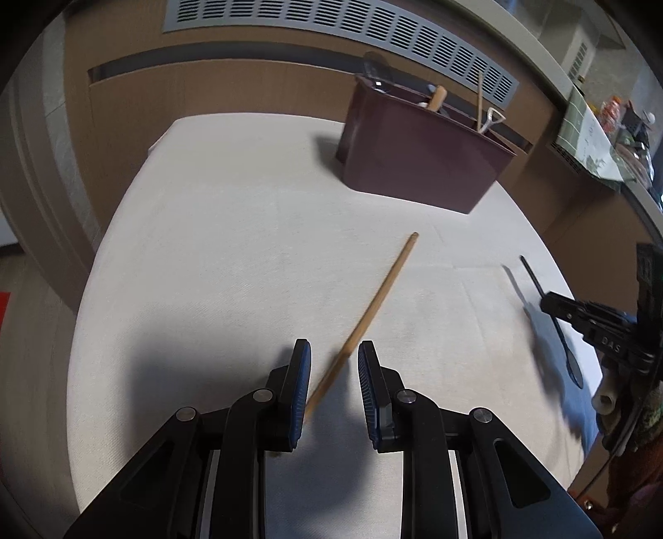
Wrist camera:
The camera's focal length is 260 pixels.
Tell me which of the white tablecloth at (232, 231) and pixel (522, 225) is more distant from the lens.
Pixel (522, 225).
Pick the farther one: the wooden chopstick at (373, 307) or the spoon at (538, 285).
The spoon.
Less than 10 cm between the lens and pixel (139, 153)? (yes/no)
No.
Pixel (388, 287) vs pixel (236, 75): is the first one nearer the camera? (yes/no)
Yes.
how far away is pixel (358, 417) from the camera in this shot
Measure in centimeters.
Roughly 12.6 cm.
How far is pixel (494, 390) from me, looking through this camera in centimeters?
Roughly 15.4 cm.
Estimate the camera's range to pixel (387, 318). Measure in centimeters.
Roughly 16.8 cm.
